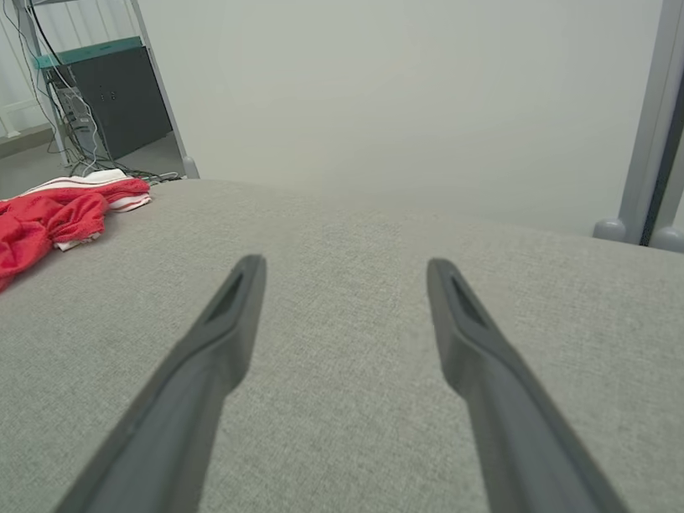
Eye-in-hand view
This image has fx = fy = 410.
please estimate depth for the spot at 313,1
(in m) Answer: ~0.649 meters
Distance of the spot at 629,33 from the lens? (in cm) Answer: ~44.3 centimeters
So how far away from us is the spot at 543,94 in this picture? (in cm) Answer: ~52.4 centimeters
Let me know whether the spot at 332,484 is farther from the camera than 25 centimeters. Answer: no
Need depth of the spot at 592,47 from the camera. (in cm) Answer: ~46.9 centimeters
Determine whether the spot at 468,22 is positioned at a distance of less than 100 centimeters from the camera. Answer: yes
